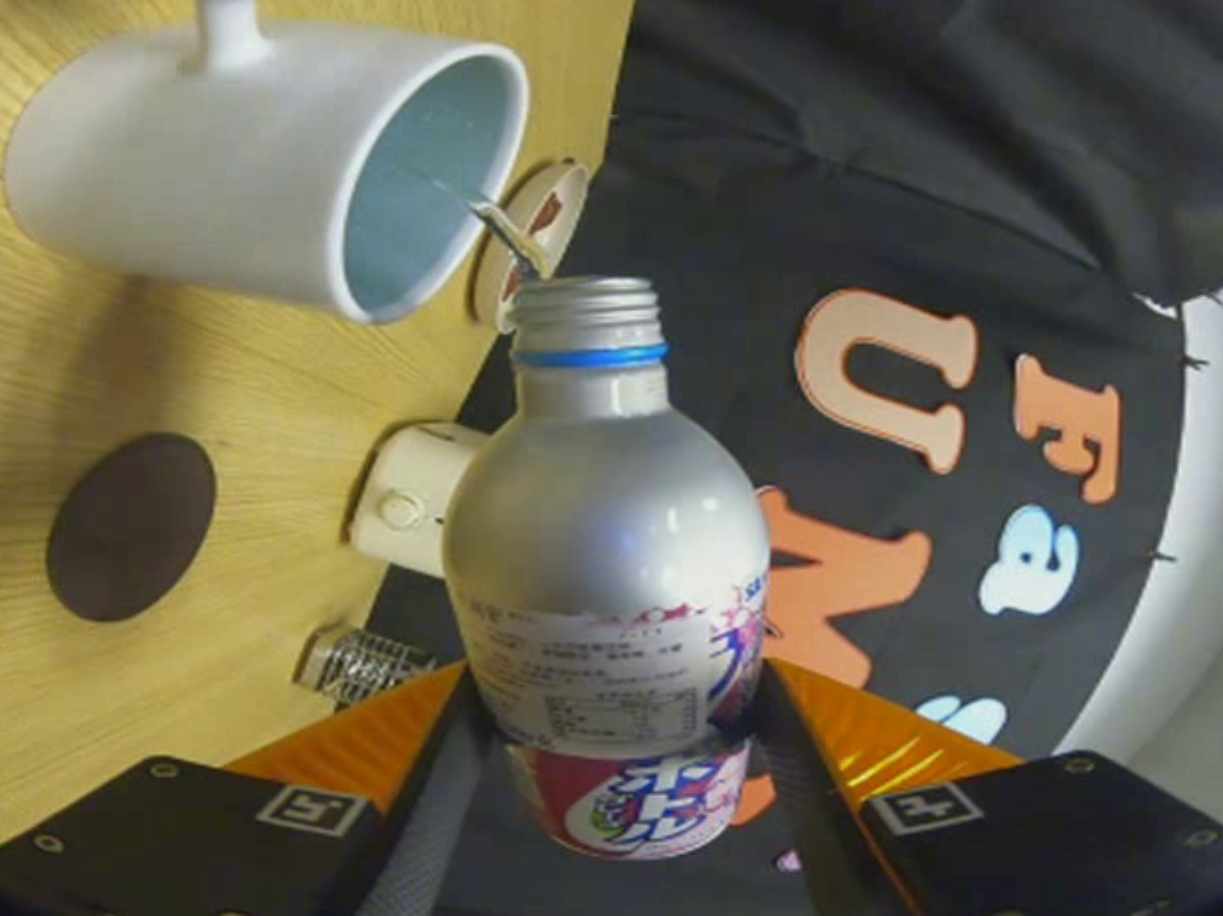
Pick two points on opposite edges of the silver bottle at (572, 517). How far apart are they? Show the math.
Actual size ≈ 5.5 cm
Edge pixels: (448, 517), (760, 517)
Apparent size = 760 - 448 = 312 px
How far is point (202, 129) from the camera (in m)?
0.078
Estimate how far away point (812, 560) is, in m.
0.840
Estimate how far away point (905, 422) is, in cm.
84.9
